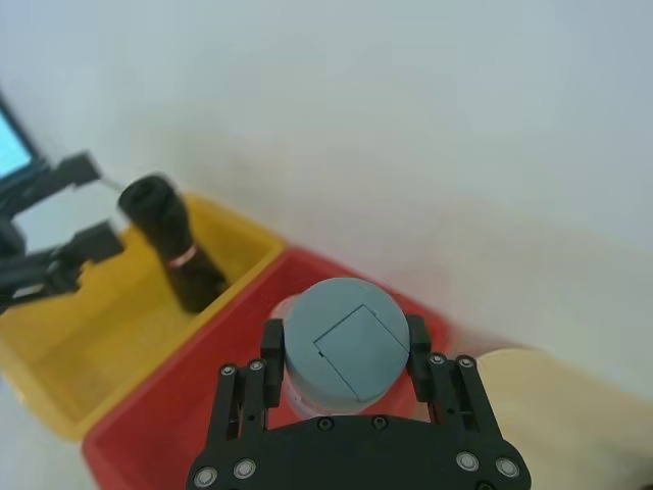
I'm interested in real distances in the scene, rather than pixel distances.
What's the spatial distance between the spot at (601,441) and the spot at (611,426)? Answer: 2.2 centimetres
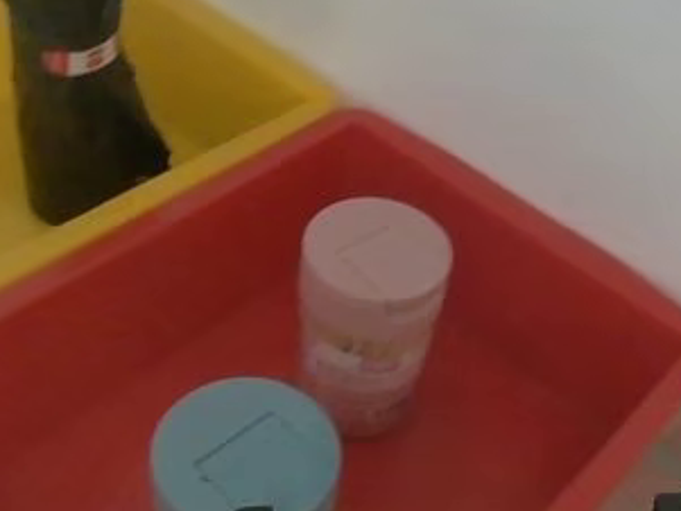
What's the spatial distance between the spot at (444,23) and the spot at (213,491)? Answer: 20.2 centimetres
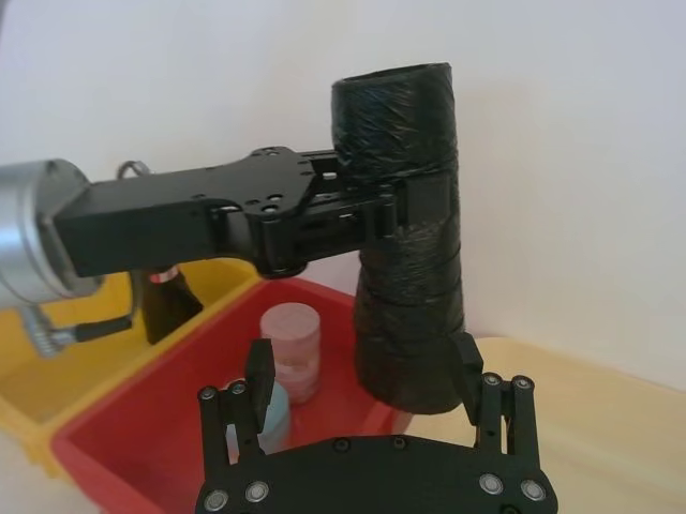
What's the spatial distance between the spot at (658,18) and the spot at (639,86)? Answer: 3.5 centimetres
